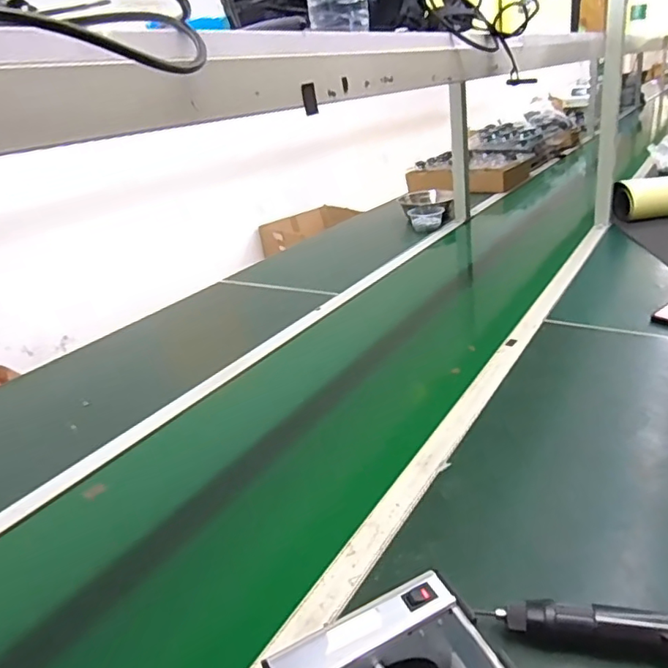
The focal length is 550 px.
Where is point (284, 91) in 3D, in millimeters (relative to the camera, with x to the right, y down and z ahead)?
(-36, -189, 431)

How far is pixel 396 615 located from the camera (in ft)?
1.150

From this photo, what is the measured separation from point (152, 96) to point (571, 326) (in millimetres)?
829

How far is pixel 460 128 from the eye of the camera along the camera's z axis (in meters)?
1.629

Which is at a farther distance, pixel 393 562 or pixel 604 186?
pixel 604 186

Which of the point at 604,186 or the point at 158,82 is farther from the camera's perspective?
the point at 604,186

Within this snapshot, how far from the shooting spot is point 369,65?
517mm

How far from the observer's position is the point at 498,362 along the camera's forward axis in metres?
0.893

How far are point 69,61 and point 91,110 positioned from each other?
2.5cm

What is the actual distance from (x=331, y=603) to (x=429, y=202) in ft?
4.881

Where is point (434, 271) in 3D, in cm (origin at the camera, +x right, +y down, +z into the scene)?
(32.7, -19.7, 170.5)

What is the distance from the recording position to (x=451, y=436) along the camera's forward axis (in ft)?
2.381

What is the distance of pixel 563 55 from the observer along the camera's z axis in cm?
135.3

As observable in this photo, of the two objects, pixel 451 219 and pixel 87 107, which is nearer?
pixel 87 107

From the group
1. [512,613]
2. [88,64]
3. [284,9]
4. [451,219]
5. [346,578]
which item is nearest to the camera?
[88,64]

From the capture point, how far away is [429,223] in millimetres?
1668

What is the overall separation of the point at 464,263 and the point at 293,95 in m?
1.429

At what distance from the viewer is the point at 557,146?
2603 millimetres

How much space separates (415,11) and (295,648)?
66.1cm

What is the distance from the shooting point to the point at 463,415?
765 millimetres

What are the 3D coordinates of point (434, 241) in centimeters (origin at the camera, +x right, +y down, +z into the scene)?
(32.3, -28.8, 168.4)

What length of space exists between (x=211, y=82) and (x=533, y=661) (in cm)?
51.7

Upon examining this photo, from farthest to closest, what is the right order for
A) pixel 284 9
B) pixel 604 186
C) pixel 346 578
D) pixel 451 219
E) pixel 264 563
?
pixel 451 219
pixel 604 186
pixel 264 563
pixel 284 9
pixel 346 578
